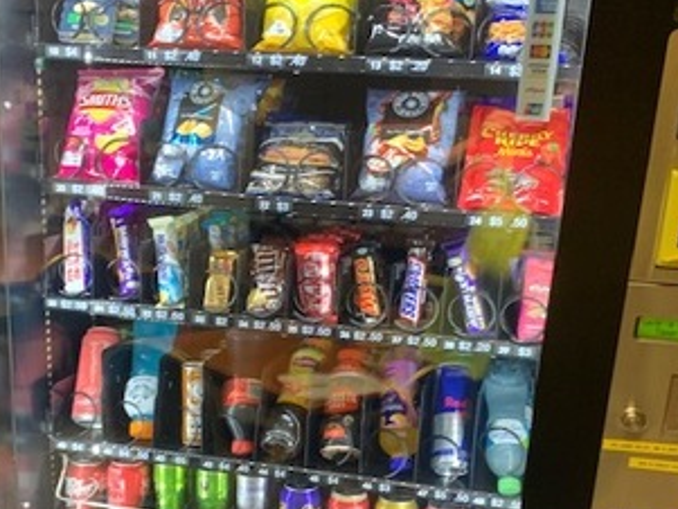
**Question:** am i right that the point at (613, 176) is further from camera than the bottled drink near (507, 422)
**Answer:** No.

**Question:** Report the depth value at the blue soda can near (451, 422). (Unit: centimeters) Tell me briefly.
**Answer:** It's 208 centimetres away.

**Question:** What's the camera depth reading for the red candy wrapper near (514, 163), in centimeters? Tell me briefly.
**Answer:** It's about 196 centimetres away.

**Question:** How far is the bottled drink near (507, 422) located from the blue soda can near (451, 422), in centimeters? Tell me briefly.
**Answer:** Around 8 centimetres.

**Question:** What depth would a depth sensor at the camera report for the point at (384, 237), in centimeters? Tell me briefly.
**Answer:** It's 212 centimetres away.

